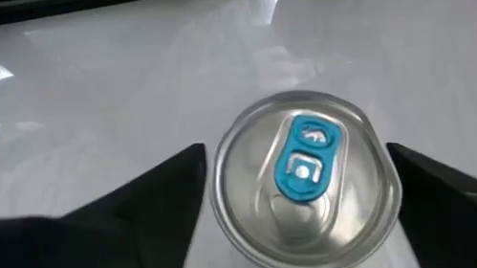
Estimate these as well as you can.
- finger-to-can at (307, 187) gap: 2cm.
